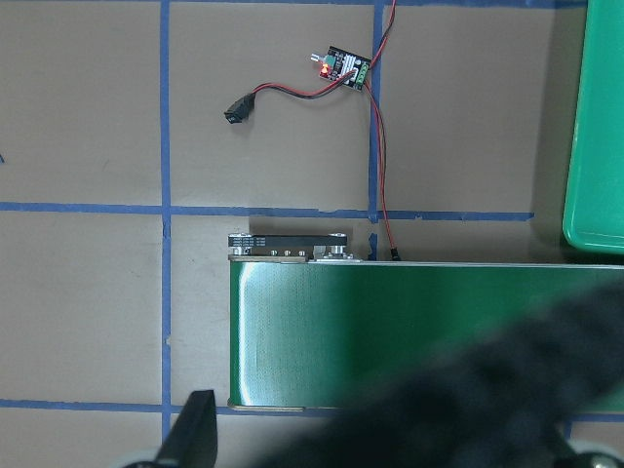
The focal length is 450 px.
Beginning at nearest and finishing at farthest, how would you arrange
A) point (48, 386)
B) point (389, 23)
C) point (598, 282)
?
point (598, 282) < point (389, 23) < point (48, 386)

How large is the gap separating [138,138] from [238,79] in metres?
0.133

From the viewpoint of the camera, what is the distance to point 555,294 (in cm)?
45.4

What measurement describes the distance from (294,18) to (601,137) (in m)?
0.370

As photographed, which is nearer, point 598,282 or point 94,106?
point 598,282

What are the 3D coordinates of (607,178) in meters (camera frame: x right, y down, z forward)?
(0.333, -0.065, 0.512)

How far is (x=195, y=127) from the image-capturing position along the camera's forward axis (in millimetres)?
517

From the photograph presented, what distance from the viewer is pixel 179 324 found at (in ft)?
1.749

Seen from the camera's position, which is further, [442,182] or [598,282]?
[442,182]

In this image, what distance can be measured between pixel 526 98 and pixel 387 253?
234mm

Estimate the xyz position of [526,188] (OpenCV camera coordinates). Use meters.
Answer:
(0.242, -0.054, 0.517)

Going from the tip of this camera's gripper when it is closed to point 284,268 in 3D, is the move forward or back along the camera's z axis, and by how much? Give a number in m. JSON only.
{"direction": "forward", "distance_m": 0.293}

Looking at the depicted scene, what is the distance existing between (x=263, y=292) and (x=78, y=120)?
297mm

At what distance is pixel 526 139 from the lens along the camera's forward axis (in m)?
0.513

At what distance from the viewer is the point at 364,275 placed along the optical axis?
1.490 ft

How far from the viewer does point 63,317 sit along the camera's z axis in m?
0.535

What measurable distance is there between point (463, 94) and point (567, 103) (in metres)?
0.118

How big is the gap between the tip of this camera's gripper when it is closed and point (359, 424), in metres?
0.043

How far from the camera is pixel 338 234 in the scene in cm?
48.2

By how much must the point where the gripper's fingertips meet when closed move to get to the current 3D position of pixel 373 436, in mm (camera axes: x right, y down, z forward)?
(12, 25, 26)

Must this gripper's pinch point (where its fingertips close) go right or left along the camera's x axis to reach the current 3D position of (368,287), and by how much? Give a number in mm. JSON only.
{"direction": "right", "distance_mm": 41}

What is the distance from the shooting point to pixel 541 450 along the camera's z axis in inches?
4.45

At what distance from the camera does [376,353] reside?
0.460m

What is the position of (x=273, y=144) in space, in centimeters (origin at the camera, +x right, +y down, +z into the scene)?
(-4.7, -10.4, 51.7)

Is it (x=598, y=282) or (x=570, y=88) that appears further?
(x=570, y=88)

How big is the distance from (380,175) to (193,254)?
23.5 cm

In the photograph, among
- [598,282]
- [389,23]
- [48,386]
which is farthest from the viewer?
[48,386]
